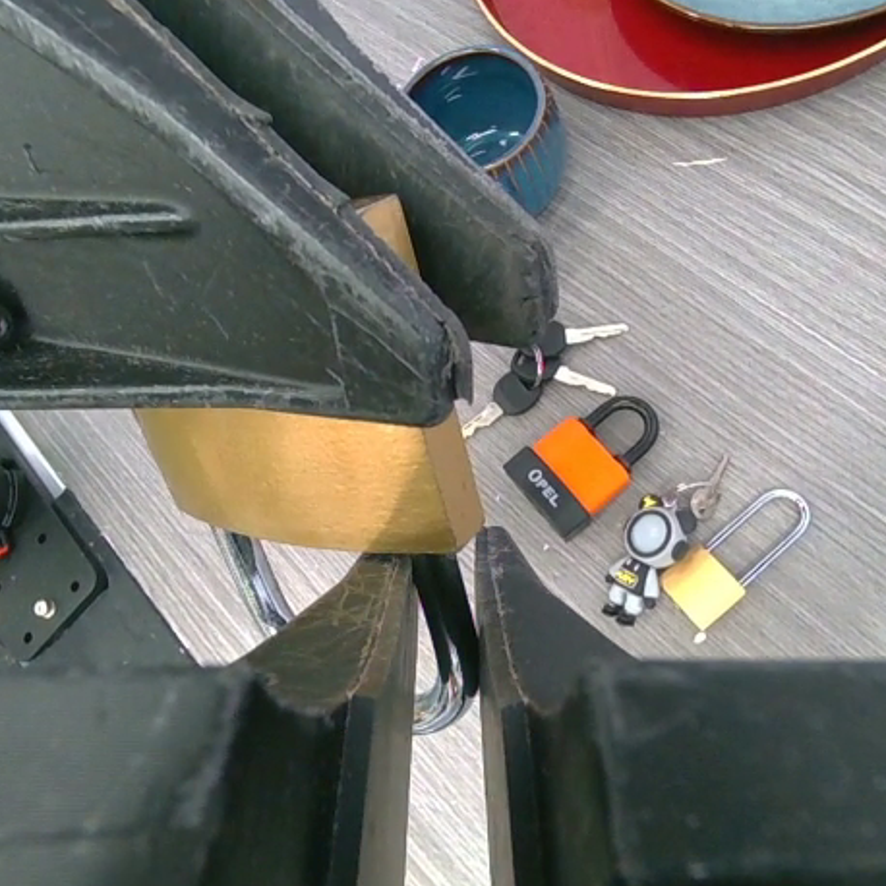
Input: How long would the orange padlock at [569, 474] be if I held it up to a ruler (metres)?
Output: About 0.073 m.
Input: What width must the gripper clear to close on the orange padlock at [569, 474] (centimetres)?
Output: Around 4.3 cm across.
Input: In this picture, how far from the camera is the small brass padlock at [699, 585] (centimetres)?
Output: That's 32.7 cm.
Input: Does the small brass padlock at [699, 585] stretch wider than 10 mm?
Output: yep
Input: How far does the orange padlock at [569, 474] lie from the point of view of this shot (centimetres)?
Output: It's roughly 34.6 cm from the lens.
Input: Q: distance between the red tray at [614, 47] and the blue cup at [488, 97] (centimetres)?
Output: Just about 8.4 cm.
